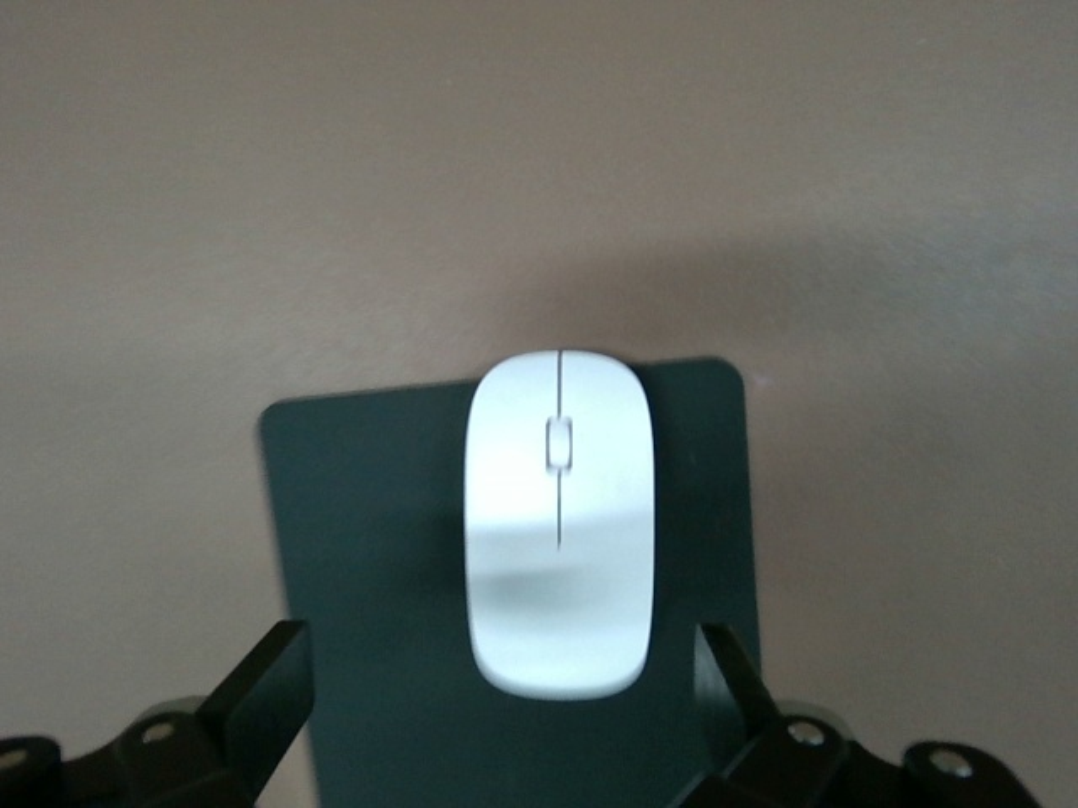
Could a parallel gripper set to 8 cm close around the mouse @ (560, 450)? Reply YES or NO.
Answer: YES.
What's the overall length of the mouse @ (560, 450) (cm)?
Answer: 11.5 cm.
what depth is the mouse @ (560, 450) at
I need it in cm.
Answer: 19.1 cm.
